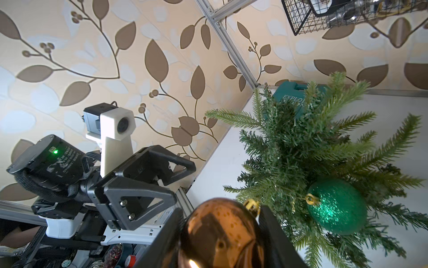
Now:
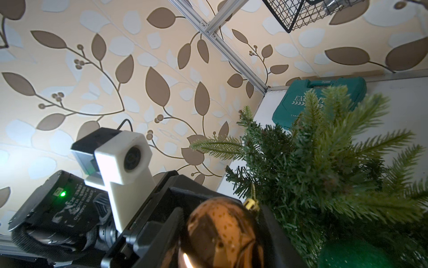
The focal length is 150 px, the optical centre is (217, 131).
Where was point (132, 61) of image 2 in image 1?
[134, 28]
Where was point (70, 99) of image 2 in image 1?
[61, 54]
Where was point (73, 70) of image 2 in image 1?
[69, 22]
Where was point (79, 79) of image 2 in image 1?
[75, 34]
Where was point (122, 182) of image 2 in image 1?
moved
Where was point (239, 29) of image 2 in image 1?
[244, 23]
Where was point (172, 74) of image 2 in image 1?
[173, 52]
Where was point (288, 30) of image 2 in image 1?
[295, 33]
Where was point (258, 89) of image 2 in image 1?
[250, 84]
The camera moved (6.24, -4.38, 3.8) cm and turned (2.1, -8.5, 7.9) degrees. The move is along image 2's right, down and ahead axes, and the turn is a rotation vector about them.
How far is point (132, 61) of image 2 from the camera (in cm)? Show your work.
In image 1: (134, 28)
Lens distortion: small, but non-square pixels can throw off triangulation
Estimated depth ≈ 58.6 cm
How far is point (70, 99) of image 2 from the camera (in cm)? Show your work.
In image 1: (61, 54)
Lens distortion: small, but non-square pixels can throw off triangulation
Estimated depth ≈ 52.9 cm
